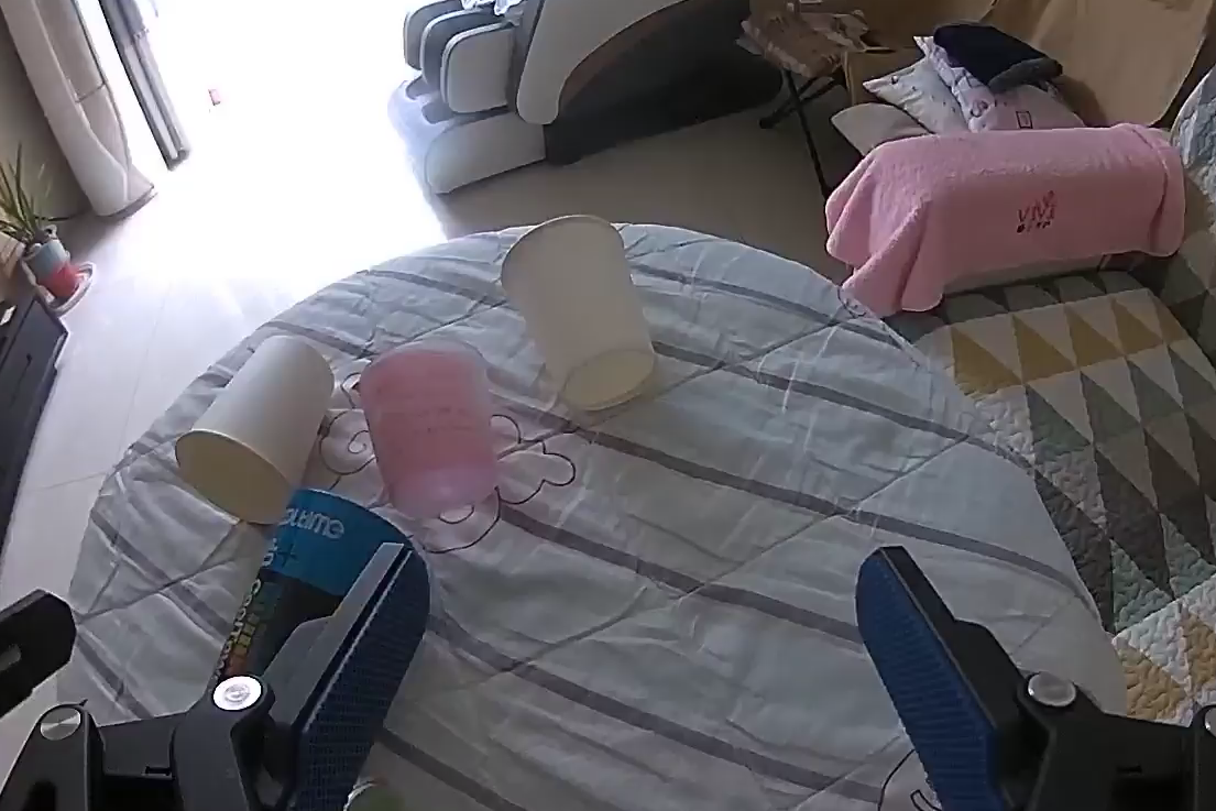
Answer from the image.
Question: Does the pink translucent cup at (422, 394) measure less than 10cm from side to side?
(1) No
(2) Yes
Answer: (2)

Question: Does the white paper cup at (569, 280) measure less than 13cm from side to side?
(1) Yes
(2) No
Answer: (1)

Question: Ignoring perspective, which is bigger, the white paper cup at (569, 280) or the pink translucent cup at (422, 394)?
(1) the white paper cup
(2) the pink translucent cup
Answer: (1)

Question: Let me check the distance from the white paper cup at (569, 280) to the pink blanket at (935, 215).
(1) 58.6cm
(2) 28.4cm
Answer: (1)

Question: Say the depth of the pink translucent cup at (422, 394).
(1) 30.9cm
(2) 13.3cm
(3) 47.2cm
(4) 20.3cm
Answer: (1)

